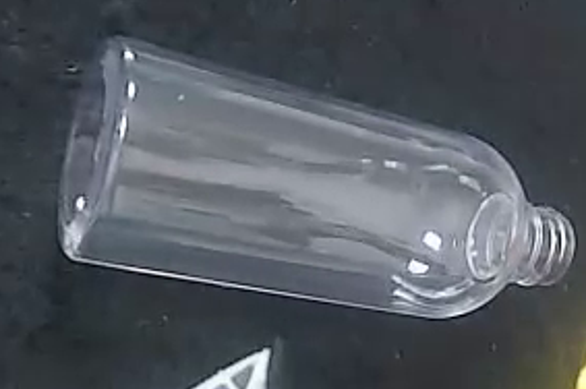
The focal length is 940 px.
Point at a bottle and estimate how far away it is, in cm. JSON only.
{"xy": [208, 174], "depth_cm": 16.9}
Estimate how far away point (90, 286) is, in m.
0.185
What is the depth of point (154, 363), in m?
0.185
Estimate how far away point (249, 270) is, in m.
0.181
